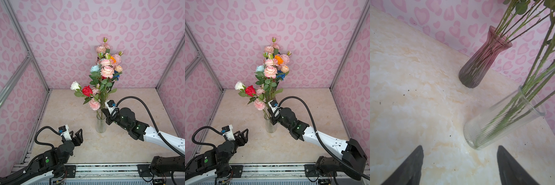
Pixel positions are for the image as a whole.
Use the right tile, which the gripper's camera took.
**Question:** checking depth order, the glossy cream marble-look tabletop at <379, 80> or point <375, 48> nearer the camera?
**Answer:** the glossy cream marble-look tabletop at <379, 80>

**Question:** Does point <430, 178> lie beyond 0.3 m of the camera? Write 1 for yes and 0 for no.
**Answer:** 0

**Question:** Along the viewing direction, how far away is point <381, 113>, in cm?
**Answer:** 23.2 cm

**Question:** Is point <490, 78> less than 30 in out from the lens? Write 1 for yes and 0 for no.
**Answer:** 1

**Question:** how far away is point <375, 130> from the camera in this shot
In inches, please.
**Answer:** 8.3 in

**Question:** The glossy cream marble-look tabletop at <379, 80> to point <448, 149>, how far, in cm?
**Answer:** 25.1 cm

